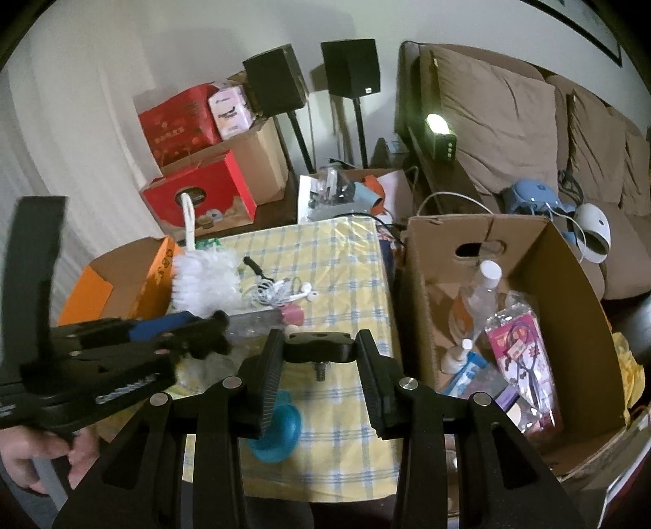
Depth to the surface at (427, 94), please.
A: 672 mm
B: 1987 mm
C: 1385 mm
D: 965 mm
A
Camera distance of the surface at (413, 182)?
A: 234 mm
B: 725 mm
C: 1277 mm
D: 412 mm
B
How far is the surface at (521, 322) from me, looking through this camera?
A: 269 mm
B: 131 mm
A
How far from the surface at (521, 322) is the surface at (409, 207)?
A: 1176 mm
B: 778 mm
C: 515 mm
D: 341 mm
C
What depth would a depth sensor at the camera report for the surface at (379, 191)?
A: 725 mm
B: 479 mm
A
